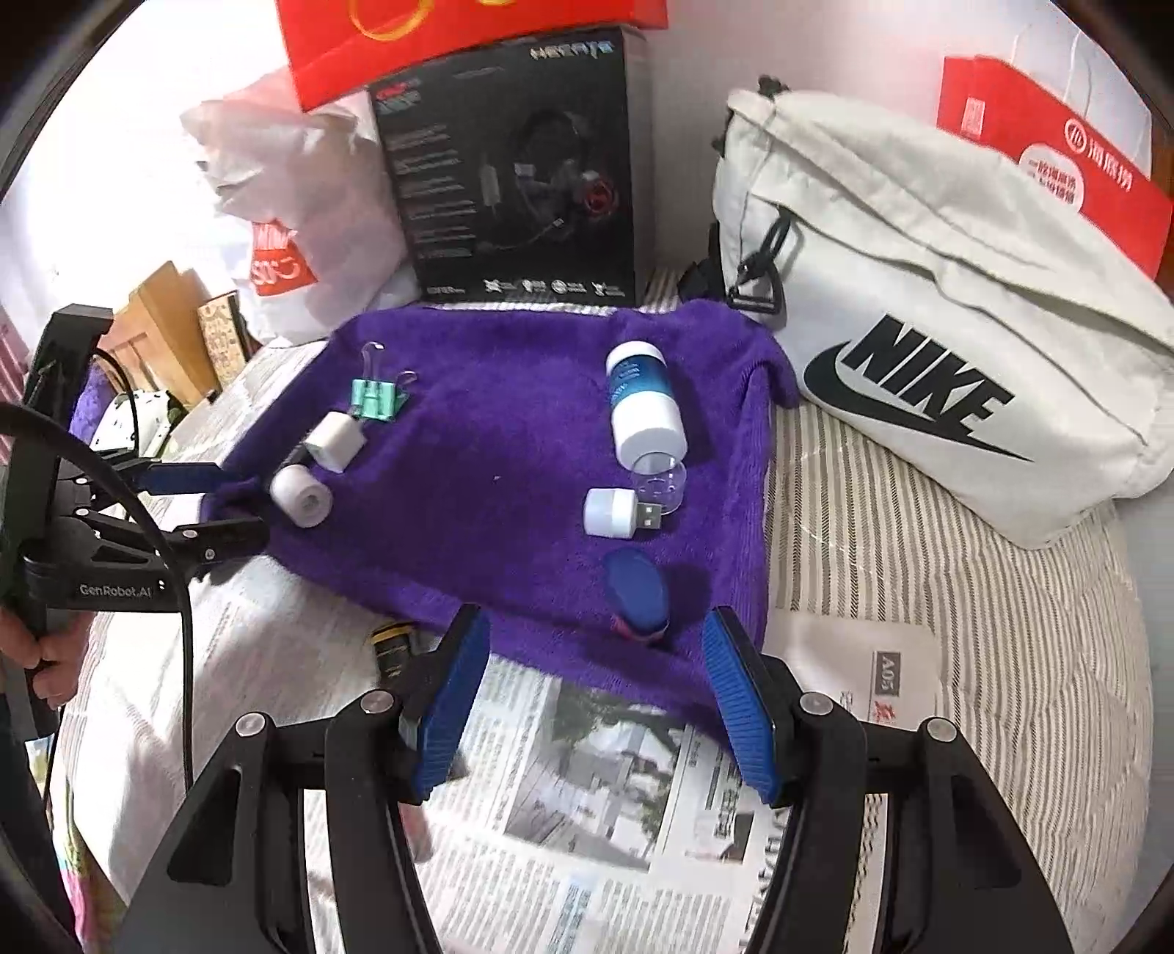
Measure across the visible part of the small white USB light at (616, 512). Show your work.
True span ≈ 3.6 cm
Edge pixels: (583, 511), (661, 515)
Apparent span = √((661 - 583)² + (515 - 511)²) = 78 px
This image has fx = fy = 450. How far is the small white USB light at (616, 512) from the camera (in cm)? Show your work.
Depth = focal length · true span / apparent span = 450 · 3.6 / 78 = 20.8 cm
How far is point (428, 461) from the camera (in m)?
0.26
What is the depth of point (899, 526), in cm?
21.4
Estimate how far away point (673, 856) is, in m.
0.14
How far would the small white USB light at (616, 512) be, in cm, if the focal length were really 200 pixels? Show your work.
Depth = focal length · true span / apparent span = 200 · 3.6 / 78 = 9.2 cm
